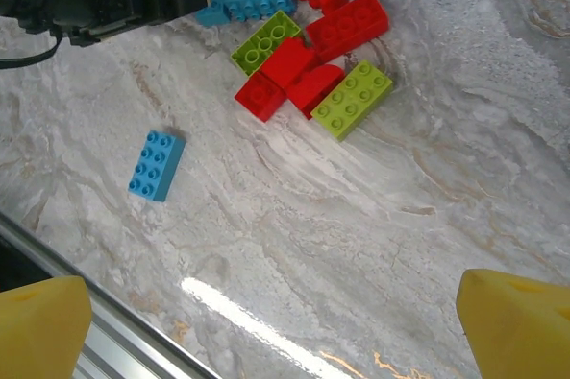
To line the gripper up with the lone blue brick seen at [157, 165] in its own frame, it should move 11 centimeters left and 9 centimeters down.
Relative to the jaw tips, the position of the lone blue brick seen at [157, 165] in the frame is higher.
